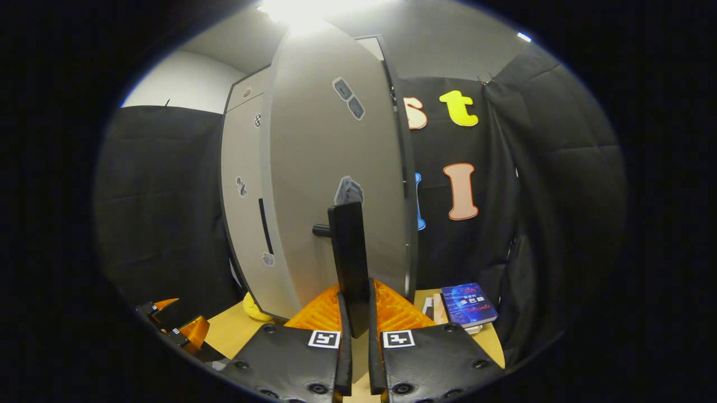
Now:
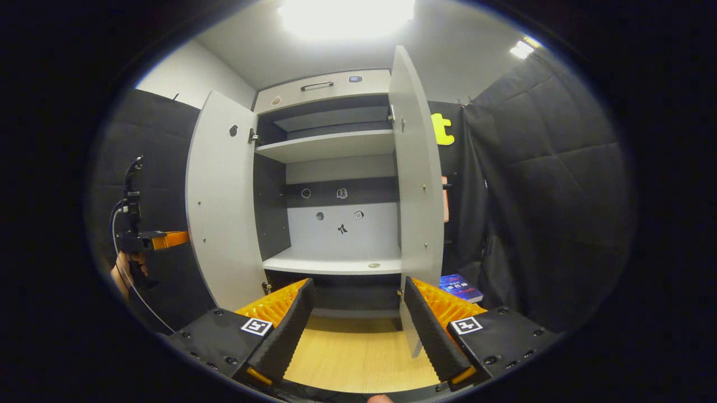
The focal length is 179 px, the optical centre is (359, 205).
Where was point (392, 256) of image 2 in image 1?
hidden
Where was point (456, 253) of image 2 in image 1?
[477, 255]
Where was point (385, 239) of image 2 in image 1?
hidden
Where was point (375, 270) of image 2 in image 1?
hidden
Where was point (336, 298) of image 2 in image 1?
hidden
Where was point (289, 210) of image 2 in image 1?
hidden
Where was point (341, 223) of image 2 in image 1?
hidden
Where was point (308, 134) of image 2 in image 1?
hidden
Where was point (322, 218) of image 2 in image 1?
hidden
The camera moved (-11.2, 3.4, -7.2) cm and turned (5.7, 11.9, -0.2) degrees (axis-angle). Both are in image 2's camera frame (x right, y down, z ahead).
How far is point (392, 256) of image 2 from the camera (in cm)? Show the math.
Same point in image 1: hidden, so can't triangulate
Depth ≈ 62.2 cm
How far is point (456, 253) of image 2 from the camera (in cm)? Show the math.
Same point in image 1: (477, 255)
Lens distortion: too large to triangulate
Depth ≈ 88.7 cm
